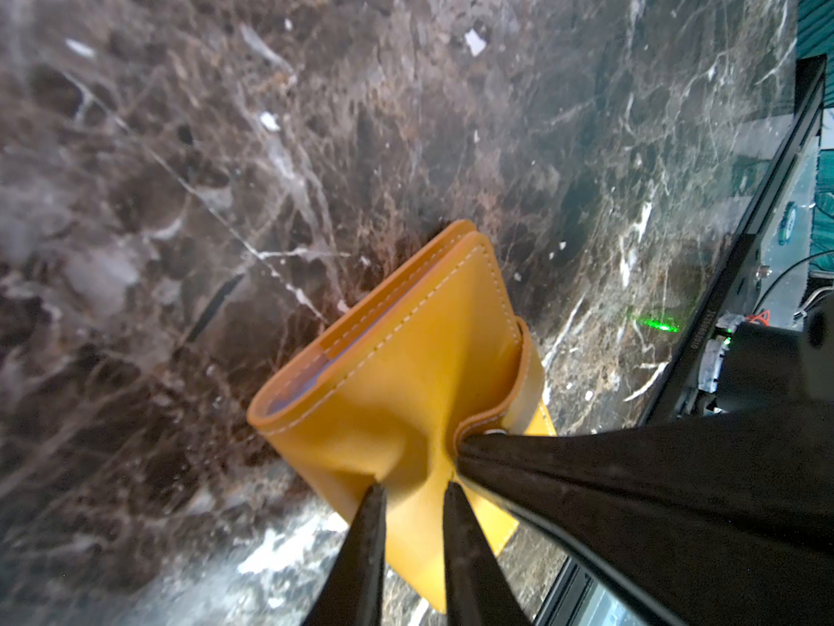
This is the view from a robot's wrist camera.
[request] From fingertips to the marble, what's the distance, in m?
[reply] The straight-line distance between the gripper tips and the marble is 0.091m.
